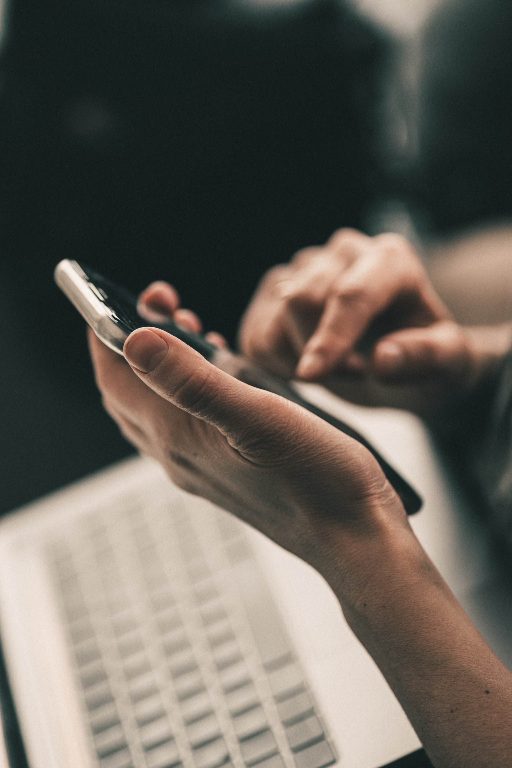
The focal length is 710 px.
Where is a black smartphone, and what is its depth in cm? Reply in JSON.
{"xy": [125, 320], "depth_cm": 21.7}
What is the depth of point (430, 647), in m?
0.207
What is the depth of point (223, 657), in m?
0.273
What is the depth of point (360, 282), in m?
0.301
